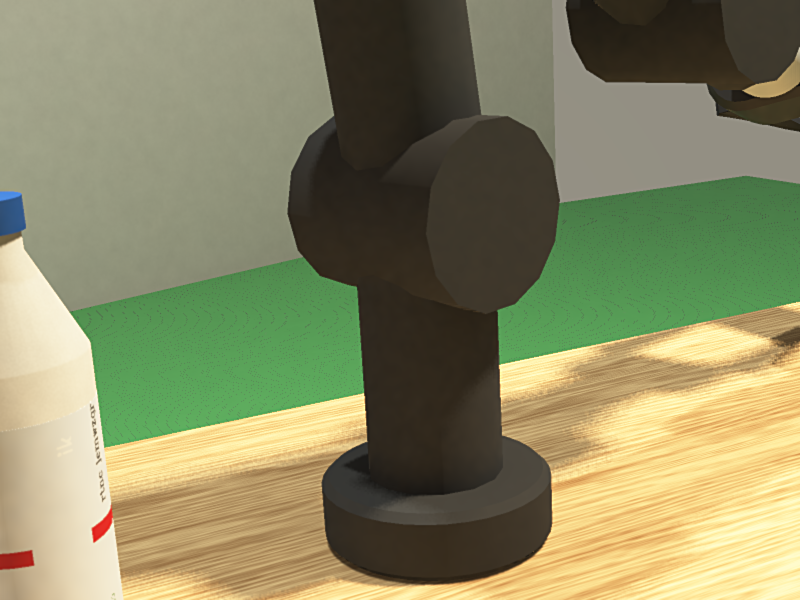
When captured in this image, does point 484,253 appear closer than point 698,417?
Yes

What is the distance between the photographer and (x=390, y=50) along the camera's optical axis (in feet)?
1.640

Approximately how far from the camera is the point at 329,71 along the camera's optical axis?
52.5cm

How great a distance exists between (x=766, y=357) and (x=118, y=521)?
1.585 feet

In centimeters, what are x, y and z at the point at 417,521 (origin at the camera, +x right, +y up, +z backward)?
(0.8, -10.4, -53.9)

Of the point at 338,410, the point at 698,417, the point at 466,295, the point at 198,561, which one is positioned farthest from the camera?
the point at 338,410

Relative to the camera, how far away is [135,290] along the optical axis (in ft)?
14.875

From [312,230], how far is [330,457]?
0.199m

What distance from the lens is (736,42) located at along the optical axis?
58.2 cm

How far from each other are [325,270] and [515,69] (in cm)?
542.3

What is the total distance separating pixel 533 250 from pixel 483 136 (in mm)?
66

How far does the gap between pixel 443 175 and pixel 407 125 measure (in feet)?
0.103

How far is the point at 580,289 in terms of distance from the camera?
4.255 m

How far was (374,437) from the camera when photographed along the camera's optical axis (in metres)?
0.571

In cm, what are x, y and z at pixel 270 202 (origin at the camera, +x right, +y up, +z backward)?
(-55.4, 41.7, -491.7)

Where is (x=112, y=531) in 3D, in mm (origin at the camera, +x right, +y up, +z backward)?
(-119, -95, -474)

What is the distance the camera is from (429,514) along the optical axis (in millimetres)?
540

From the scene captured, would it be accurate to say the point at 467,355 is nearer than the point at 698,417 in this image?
Yes

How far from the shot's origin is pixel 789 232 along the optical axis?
501.9 centimetres

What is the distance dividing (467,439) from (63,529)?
199 mm

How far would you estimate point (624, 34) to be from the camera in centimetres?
61.7

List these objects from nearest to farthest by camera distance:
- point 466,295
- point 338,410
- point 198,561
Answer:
point 466,295, point 198,561, point 338,410

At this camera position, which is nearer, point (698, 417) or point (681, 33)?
point (681, 33)
